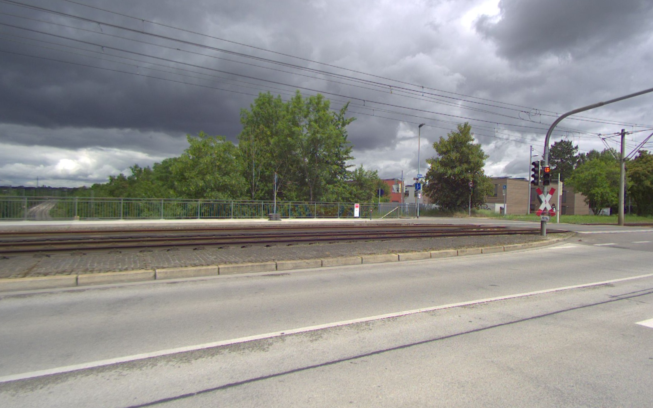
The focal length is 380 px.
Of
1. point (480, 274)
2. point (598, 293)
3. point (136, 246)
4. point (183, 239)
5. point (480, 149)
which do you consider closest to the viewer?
point (598, 293)

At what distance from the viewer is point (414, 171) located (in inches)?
1343

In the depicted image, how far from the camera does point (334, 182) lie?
3398 centimetres

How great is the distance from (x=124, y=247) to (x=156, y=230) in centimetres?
399

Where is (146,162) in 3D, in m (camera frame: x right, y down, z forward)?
(-27.19, -6.01, 59.05)

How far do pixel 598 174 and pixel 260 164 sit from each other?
3951 centimetres

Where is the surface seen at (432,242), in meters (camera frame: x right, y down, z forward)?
(3.41, 1.19, 12.09)

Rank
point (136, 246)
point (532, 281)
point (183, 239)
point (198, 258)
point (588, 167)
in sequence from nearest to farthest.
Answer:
point (532, 281) → point (198, 258) → point (136, 246) → point (183, 239) → point (588, 167)

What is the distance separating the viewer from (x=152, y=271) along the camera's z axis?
7.42m

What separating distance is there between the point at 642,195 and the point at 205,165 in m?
54.8

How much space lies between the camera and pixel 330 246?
35.2 feet

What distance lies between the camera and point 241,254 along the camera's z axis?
30.2ft

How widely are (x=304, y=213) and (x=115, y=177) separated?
56515 mm

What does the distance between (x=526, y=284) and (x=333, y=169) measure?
1087 inches

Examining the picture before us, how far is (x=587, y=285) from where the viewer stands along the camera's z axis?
702cm

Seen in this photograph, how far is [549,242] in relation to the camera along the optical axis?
1414cm

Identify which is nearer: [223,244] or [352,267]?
[352,267]

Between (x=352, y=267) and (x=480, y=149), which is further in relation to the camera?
(x=480, y=149)

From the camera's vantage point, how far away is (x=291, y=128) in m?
30.3

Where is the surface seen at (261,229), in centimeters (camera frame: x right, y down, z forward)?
(-242, 93, 1441)

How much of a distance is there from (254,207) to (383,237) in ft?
59.1

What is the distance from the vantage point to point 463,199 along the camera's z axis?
39909 millimetres

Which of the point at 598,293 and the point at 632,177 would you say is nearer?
the point at 598,293
